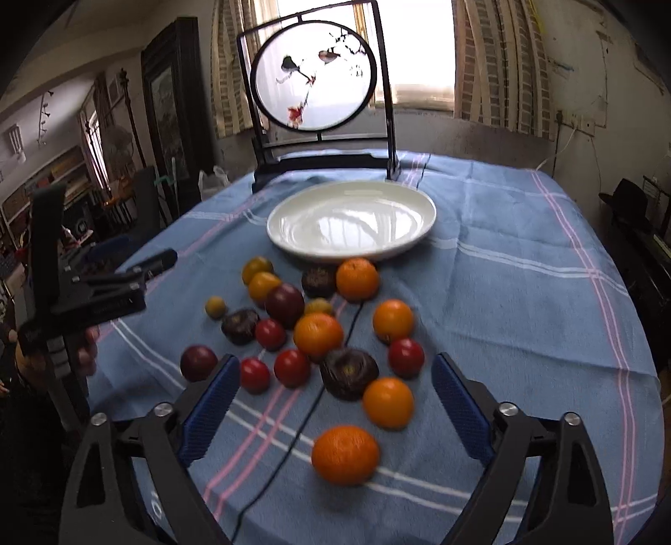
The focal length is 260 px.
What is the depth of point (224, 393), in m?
0.090
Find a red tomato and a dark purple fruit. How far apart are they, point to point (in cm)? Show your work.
Red tomato: at (406, 354), depth ≈ 19.1 cm
Dark purple fruit: at (348, 369), depth ≈ 19.2 cm
Difference in the image plane ≈ 4.7 cm
Depth difference = 19.2 - 19.1 = 0.1 cm
Distance = √(difference in the image plane² + depth difference²) = √(4.7² + 0.1²) = 4.7 cm
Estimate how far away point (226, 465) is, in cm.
14.9
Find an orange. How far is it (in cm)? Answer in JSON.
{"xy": [346, 453], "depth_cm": 13.0}
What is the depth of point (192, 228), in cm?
48.9
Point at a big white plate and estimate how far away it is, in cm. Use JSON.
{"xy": [339, 220], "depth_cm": 41.0}
